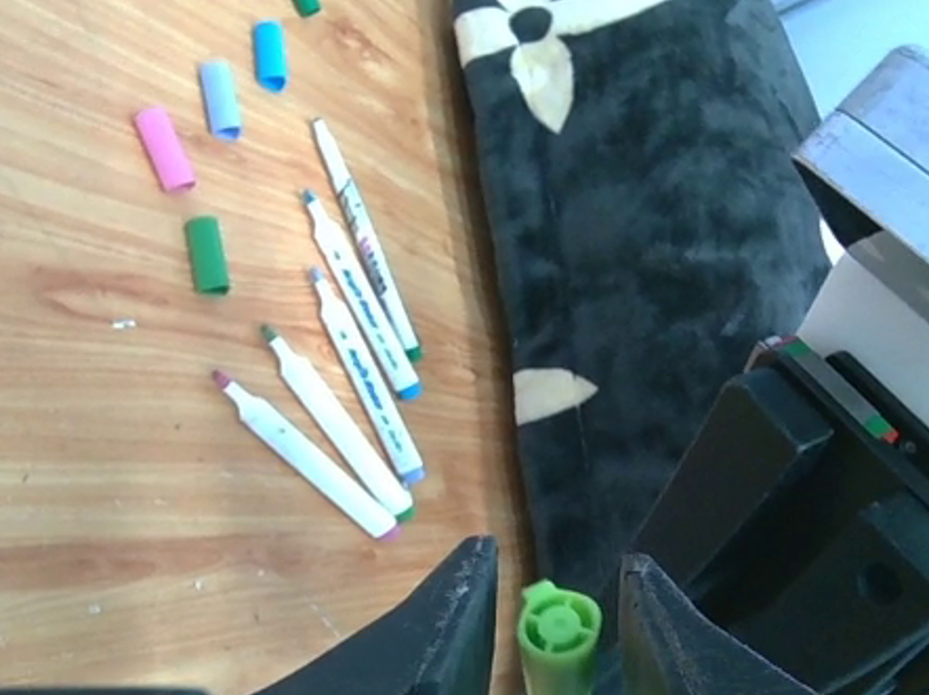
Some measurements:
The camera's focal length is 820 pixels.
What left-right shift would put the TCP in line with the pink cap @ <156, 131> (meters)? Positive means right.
-0.16

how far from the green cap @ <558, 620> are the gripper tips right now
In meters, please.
0.02

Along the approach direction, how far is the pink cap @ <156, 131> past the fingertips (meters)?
0.22

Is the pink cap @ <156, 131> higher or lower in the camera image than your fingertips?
higher

